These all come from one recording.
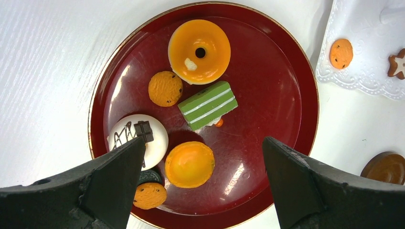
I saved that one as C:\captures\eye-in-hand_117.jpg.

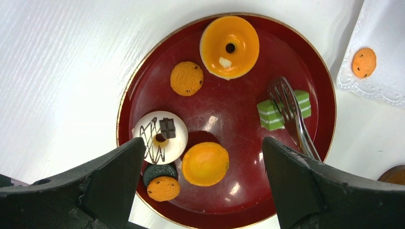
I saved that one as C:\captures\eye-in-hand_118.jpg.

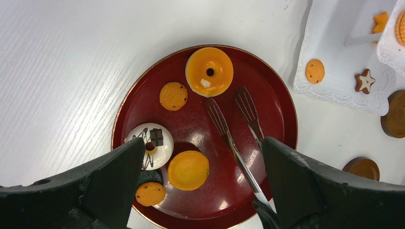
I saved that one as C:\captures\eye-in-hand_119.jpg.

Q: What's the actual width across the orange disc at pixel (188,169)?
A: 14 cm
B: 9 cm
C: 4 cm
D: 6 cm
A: D: 6 cm
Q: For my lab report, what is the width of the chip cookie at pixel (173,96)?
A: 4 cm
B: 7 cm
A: A: 4 cm
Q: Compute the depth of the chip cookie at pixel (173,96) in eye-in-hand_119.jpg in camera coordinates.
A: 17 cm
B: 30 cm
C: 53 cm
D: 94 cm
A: B: 30 cm
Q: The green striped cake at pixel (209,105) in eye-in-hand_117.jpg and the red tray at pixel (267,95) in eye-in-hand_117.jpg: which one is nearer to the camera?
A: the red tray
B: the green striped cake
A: B: the green striped cake
